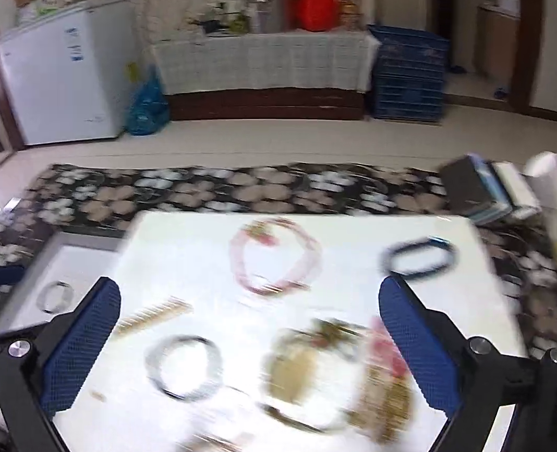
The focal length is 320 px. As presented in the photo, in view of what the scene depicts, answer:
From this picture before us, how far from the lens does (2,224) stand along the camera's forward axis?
0.44 m

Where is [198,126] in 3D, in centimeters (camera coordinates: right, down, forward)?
(-44.2, -55.3, 168.5)

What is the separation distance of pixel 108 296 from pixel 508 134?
2225mm

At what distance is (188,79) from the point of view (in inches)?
61.94

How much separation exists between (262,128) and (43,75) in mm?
1338

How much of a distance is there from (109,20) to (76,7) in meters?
0.27

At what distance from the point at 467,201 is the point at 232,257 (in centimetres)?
36.3

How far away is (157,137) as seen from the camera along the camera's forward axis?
1612mm

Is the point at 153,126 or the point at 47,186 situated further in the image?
the point at 153,126

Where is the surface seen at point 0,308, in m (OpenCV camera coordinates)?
(-0.333, 0.114, 0.273)

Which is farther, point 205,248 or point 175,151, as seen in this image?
point 175,151

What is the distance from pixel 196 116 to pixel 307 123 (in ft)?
2.10

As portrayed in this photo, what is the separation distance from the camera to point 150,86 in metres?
1.72

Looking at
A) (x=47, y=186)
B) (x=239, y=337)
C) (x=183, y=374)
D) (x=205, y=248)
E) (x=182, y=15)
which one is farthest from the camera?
(x=182, y=15)

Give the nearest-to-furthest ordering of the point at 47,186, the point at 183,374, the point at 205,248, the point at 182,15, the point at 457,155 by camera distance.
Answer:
the point at 183,374 → the point at 205,248 → the point at 47,186 → the point at 457,155 → the point at 182,15

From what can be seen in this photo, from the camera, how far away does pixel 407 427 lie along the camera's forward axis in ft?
0.51

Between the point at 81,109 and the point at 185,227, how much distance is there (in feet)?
5.59

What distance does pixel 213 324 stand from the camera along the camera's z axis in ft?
0.71

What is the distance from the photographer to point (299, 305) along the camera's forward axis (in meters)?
0.23

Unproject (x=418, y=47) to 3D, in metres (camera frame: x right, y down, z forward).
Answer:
(0.769, -0.910, 1.389)

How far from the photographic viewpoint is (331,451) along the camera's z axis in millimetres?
150

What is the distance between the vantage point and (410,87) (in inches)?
60.78

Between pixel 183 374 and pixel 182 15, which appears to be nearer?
pixel 183 374
